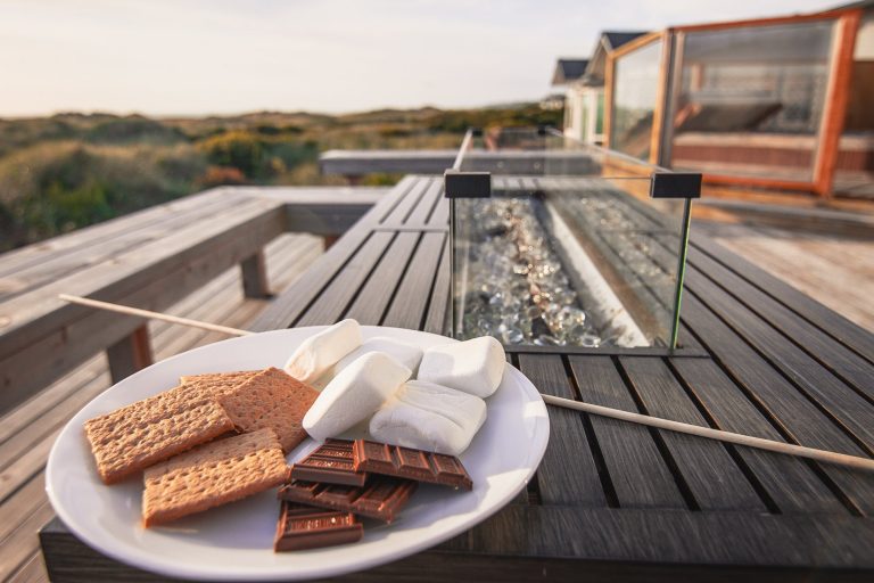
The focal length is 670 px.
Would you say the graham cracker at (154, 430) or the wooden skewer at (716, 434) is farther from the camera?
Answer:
The wooden skewer is deeper.
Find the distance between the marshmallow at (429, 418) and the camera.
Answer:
Its depth is about 30.1 cm.
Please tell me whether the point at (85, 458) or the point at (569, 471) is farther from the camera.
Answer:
The more distant is the point at (569, 471).
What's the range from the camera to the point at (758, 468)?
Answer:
35.6 cm, roughly.
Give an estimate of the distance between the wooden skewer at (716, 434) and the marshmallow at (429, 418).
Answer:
I get 17.5 cm.
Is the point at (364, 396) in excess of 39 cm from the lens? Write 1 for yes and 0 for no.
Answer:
0
